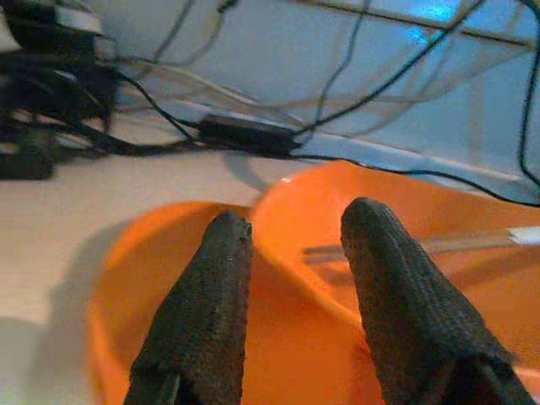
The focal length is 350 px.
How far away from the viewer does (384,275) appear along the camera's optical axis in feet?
0.236

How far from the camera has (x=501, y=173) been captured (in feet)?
1.544

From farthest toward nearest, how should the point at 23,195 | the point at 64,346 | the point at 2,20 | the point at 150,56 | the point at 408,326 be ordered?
the point at 150,56, the point at 2,20, the point at 23,195, the point at 64,346, the point at 408,326

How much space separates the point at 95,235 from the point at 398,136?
0.413 m

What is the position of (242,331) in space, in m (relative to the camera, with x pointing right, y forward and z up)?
(-0.006, 0.070, -0.026)

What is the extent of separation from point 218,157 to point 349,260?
34.8cm

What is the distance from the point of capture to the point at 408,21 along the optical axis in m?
0.409

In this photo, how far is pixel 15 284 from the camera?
18.1 cm

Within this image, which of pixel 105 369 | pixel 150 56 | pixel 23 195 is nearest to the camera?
pixel 105 369

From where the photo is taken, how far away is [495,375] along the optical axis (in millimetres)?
52

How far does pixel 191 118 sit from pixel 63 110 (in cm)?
16.2

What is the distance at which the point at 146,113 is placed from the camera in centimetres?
50.3

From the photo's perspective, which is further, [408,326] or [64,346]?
[64,346]

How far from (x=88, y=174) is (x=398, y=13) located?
391 mm

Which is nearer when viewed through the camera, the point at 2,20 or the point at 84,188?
the point at 84,188

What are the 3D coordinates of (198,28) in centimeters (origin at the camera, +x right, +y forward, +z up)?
(-10.0, 46.2, 23.8)

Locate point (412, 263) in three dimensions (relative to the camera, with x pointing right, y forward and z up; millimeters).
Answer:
(28, 69, -12)

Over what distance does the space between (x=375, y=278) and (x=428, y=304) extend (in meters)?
0.017

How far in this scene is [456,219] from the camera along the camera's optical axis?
23.6 cm

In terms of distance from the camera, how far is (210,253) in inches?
3.01

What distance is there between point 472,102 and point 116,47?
49.9 cm

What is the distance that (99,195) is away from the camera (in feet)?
0.939
